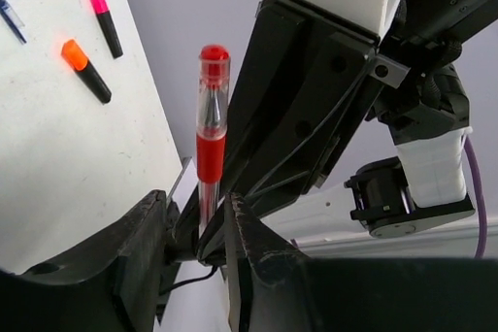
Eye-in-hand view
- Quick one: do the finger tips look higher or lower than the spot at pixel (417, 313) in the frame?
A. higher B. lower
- A
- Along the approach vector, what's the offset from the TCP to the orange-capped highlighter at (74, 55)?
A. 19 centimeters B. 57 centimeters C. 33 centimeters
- C
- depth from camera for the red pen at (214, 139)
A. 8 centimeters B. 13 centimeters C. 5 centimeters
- B
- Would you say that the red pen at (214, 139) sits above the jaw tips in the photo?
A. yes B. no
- A
